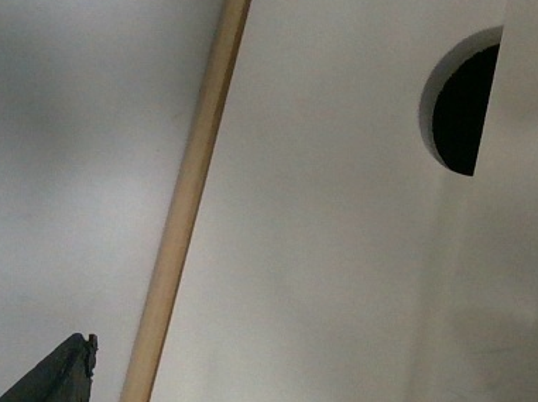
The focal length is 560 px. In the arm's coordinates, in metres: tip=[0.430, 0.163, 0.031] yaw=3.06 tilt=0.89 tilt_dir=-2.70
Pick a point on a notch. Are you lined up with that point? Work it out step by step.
Notch: at (463, 109)
Spot straight below the gripper: (13, 247)
Gap right in the image ≈ 0.071 m
Gap up in the image ≈ 0.044 m
Image right, in the arm's axes = (cos(yaw), sin(yaw)) = (cos(3.06), sin(3.06)) = (-0.997, 0.082)
Image up, in the arm's axes = (-sin(yaw), cos(yaw)) = (-0.082, -0.997)
Move = gap right · image right + gap up · image up = 0.071 · (-0.997, 0.082) + 0.044 · (-0.082, -0.997) = (-0.074, -0.038) m
Goal = tip + move = (0.430, 0.163) + (-0.074, -0.038) = (0.356, 0.125) m
Distance to move = √((-0.074)² + (-0.038)²) = 0.083 m
Lined up (within 0.02 m)? 0.083 ≥ 0.02, so no
